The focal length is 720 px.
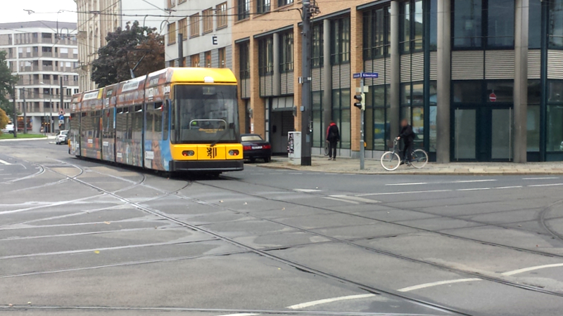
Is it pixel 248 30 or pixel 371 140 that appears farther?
pixel 248 30

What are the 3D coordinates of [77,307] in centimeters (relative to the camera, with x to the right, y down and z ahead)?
(-179, 131, 632)

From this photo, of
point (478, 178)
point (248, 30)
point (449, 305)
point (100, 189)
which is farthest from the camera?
point (248, 30)

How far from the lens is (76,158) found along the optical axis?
37438mm

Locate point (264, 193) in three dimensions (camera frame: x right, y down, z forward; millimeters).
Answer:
(-416, 858, 17375)

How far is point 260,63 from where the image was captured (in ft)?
146

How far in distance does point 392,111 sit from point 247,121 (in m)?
17.8

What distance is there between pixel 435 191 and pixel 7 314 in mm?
13065

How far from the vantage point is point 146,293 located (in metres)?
6.82

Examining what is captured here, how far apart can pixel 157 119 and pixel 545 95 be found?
51.0ft

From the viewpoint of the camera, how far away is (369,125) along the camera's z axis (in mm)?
33375

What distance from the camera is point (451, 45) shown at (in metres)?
28.8

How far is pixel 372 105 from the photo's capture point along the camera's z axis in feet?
109

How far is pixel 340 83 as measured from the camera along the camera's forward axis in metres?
35.7

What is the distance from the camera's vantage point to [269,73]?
4306cm

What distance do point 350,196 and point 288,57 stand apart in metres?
25.1

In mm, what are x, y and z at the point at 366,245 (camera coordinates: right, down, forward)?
(1151, 1189, 9766)

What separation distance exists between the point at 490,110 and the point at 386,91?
200 inches

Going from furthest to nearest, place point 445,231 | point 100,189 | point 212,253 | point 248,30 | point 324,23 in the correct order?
point 248,30 → point 324,23 → point 100,189 → point 445,231 → point 212,253

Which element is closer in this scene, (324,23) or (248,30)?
(324,23)

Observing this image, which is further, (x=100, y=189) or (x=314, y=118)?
(x=314, y=118)

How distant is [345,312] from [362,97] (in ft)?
67.0

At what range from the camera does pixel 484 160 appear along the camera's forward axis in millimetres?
29031
